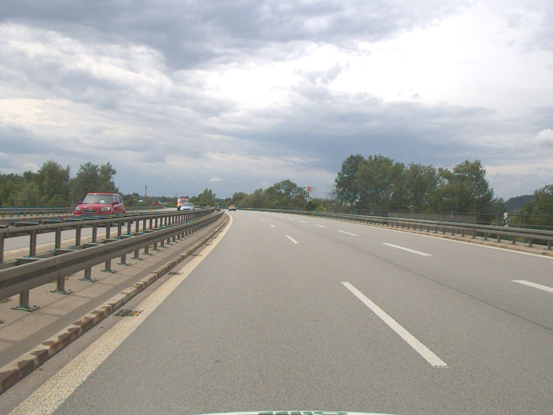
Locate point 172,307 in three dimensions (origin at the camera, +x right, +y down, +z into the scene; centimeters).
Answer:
(-154, 141, 827)

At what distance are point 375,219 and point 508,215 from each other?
24.1m

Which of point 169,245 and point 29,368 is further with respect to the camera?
point 169,245

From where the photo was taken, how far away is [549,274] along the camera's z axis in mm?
12413

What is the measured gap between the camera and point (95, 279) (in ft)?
31.5

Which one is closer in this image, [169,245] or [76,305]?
[76,305]

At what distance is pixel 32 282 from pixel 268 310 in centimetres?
325

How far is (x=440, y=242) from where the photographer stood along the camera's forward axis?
2307 cm

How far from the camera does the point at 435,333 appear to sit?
6676 mm

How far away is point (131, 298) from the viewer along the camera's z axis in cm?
899

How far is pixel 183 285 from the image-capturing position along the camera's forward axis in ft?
35.0

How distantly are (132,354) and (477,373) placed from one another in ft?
10.9

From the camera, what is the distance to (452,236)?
26.7 m

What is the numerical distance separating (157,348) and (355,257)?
11150 mm

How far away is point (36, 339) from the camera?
5.73 m

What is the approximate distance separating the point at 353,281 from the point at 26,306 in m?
6.27

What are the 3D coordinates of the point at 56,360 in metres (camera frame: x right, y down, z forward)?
(-2.12, 1.41, 5.38)

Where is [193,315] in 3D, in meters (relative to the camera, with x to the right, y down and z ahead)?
(-1.14, 1.41, 7.65)

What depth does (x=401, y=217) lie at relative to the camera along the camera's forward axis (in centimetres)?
3744

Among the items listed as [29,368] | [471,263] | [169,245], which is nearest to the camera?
[29,368]

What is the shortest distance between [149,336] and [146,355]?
78cm

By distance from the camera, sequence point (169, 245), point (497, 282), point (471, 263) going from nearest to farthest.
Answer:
point (497, 282) → point (471, 263) → point (169, 245)

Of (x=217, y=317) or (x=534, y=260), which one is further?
(x=534, y=260)
